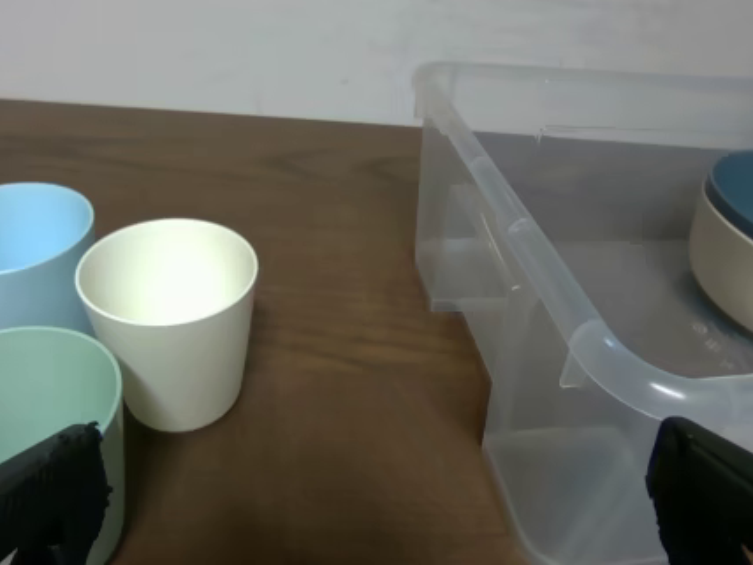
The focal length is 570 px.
| fingertip plane to the green cup @ <23, 381> | 10.6 centimetres |
| lateral correction for the green cup @ <23, 381> | left by 13.4 centimetres |
